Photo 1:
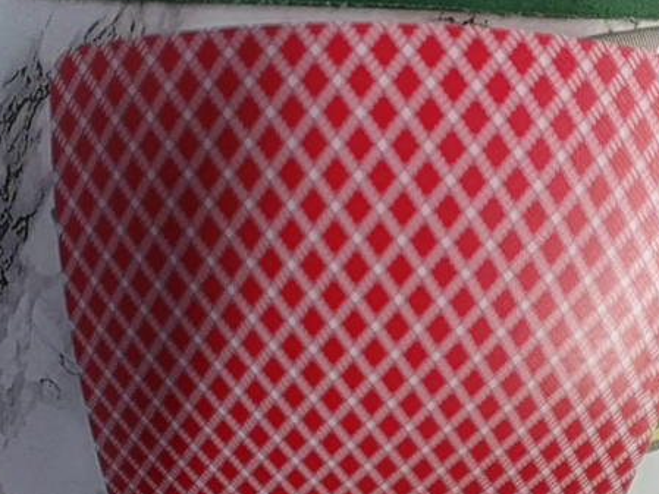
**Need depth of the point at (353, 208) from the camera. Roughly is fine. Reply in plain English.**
The camera is 4cm from the point at (353, 208).

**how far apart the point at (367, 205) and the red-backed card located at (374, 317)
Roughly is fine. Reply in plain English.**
roughly 1cm

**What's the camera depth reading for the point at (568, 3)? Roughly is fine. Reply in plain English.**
Roughly 6cm.

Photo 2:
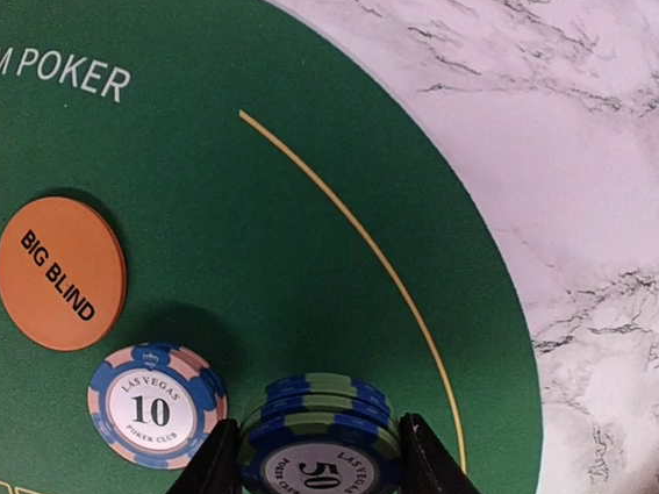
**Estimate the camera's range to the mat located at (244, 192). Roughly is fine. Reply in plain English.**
That's 11cm.

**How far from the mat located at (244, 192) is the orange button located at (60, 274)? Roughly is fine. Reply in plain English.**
I get 6cm.

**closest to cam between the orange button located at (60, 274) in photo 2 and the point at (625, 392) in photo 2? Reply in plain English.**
The orange button located at (60, 274) in photo 2 is the nearer one.

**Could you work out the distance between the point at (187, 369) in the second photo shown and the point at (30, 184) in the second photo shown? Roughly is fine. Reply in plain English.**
About 8cm, straight-line.

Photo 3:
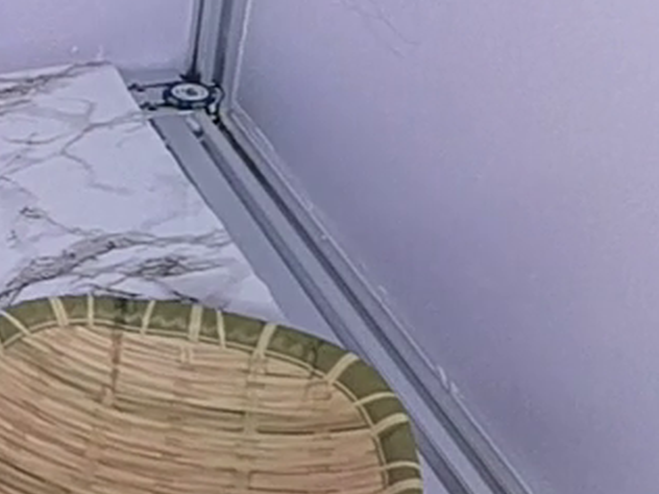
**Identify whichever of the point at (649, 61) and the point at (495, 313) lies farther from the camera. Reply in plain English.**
The point at (495, 313) is farther.

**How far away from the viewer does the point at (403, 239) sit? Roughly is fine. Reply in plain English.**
It's 39cm away.

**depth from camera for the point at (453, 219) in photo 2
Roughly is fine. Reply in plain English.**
I'd say 12cm.

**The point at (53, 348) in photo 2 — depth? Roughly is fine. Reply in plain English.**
I'd say 11cm.

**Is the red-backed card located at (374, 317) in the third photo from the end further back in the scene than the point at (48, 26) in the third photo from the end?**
no

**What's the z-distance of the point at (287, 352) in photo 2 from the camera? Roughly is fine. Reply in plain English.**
Looks like 12cm.

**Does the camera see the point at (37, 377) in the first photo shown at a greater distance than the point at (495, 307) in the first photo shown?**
yes

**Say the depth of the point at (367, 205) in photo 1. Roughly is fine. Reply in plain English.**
4cm.

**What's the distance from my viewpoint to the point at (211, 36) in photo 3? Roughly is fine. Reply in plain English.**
51cm.

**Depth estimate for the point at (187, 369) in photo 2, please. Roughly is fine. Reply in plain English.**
10cm.

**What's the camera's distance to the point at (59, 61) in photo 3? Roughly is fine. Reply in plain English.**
Roughly 48cm.

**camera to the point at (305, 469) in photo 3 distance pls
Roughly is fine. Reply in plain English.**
The point at (305, 469) in photo 3 sits about 24cm away.

